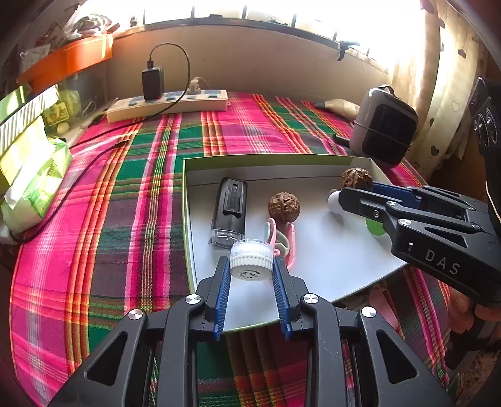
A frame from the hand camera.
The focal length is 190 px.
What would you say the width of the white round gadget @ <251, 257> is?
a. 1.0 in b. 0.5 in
a
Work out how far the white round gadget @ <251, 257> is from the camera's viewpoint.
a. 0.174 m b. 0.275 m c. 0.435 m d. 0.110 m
d
